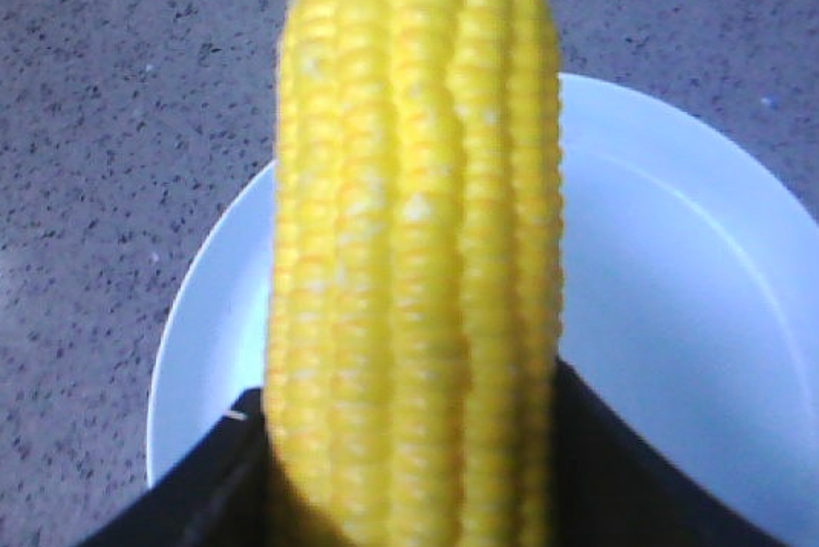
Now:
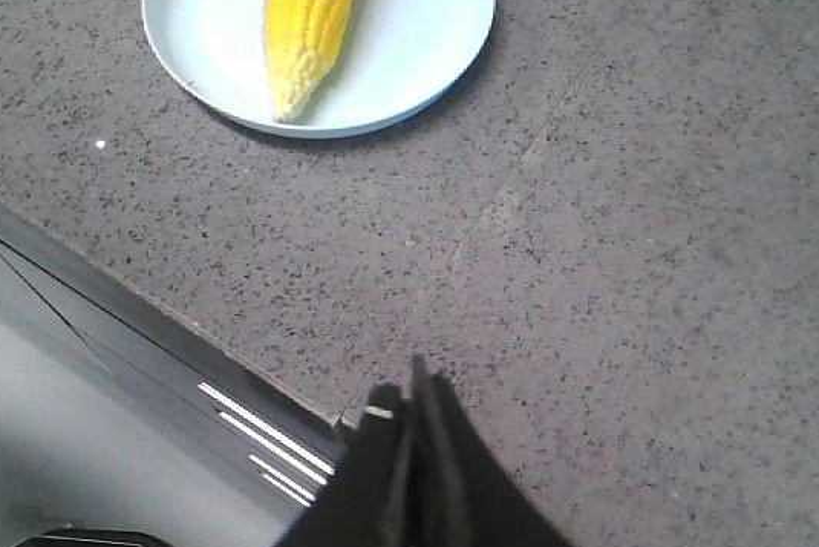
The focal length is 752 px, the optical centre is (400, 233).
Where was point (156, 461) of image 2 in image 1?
hidden
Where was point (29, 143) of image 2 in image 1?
out of view
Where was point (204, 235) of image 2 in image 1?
out of view
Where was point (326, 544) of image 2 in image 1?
on the gripper
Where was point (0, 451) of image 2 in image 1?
hidden
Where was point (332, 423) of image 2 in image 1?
out of view
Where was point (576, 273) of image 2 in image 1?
out of view
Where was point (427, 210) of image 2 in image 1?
out of view
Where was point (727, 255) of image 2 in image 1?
out of view
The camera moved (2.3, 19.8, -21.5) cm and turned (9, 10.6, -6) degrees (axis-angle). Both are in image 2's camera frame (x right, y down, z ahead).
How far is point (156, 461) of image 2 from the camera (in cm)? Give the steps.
Match in image 1: hidden, so can't triangulate
Depth: about 115.1 cm
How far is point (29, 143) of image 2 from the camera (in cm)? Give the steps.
Match in image 1: out of view, so can't triangulate
Depth: about 37.3 cm
